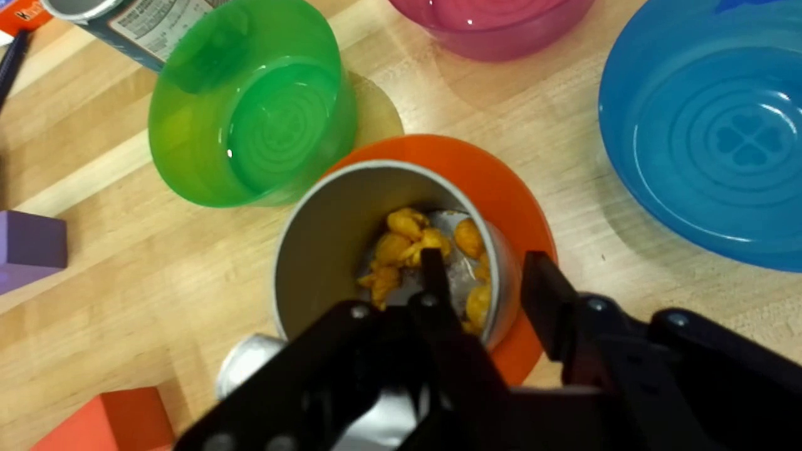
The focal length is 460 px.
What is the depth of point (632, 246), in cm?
20.4
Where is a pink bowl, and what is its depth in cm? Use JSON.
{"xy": [491, 30], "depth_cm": 19.9}
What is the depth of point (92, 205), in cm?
32.5
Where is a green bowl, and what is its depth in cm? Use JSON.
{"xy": [252, 121], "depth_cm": 28.9}
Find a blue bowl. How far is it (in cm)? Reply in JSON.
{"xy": [700, 94], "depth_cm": 20.2}
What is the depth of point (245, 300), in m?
0.267
